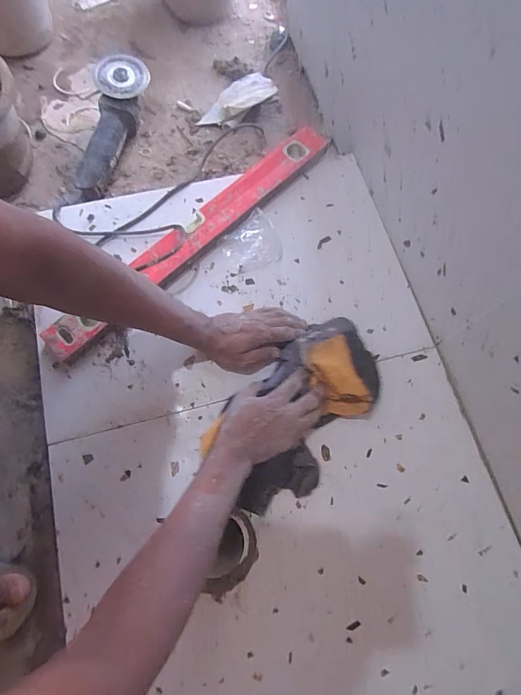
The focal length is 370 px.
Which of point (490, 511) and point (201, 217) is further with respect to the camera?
point (201, 217)

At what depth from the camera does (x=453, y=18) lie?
16.33 inches

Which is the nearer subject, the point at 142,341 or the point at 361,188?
the point at 142,341

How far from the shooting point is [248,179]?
0.641 metres

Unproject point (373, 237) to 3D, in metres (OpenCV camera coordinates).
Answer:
(0.198, -0.192, 0.652)

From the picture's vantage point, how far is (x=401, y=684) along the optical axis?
45.7cm

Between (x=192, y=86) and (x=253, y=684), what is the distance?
1088 millimetres

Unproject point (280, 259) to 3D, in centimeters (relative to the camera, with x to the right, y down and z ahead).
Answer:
(3.4, -14.7, 62.6)

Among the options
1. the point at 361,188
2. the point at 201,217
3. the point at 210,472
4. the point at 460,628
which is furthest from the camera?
the point at 361,188

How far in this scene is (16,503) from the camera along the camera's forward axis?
0.519 m

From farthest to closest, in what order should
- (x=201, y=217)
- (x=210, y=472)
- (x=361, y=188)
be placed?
1. (x=361, y=188)
2. (x=201, y=217)
3. (x=210, y=472)

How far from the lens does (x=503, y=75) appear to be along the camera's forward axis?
14.63 inches

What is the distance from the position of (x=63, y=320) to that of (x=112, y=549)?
328 mm

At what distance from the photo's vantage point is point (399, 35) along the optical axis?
51.1 centimetres

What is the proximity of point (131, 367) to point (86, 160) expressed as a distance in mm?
416

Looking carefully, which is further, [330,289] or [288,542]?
[330,289]

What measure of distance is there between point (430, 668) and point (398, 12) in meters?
0.848

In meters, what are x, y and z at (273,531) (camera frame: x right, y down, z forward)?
(0.017, 0.250, 0.507)

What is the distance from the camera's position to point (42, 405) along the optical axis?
562 millimetres

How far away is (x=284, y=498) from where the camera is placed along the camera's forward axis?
52.0cm

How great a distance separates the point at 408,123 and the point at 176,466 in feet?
1.924

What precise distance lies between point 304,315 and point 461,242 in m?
0.242

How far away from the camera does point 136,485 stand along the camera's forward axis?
51.8 centimetres
